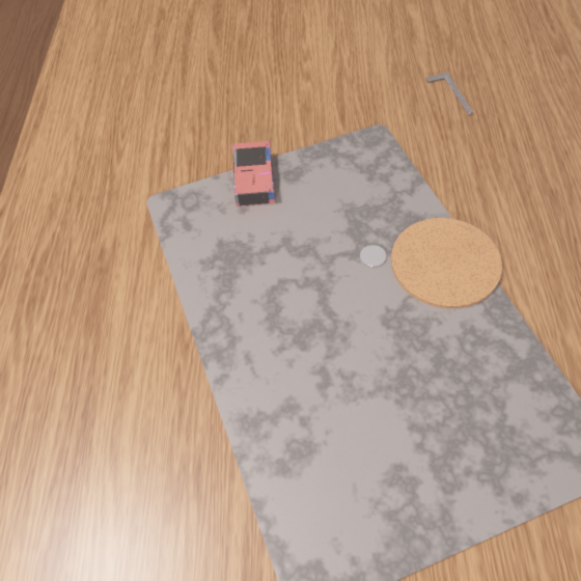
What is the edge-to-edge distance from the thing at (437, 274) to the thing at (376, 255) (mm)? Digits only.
4
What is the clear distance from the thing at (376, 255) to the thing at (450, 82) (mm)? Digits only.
188
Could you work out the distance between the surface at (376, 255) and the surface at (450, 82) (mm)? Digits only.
233
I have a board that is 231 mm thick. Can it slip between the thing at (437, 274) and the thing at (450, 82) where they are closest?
no
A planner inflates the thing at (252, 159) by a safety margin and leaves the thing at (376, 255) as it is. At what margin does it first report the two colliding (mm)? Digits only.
92
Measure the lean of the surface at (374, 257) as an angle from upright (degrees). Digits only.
90
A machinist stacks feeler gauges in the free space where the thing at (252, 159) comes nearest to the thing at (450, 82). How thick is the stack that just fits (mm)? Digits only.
186
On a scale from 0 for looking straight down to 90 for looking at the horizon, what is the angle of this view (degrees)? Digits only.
33
